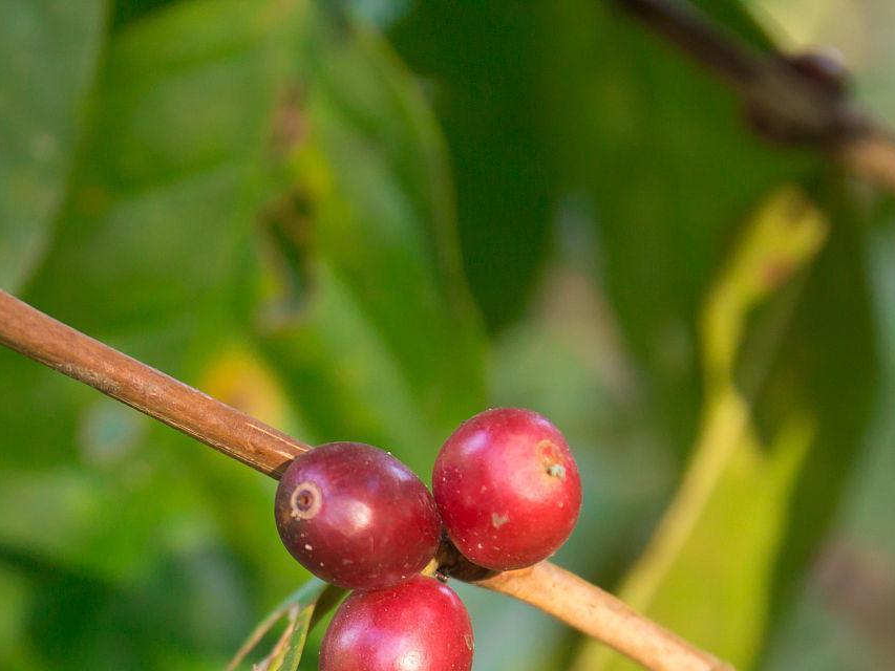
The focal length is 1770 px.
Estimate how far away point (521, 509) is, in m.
0.157
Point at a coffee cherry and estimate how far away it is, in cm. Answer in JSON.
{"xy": [356, 516], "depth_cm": 15.2}
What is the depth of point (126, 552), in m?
0.223
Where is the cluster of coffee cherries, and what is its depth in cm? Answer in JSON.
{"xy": [407, 528], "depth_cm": 15.5}
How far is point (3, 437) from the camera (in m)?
0.223
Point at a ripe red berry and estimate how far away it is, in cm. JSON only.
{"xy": [507, 489], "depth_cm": 15.7}
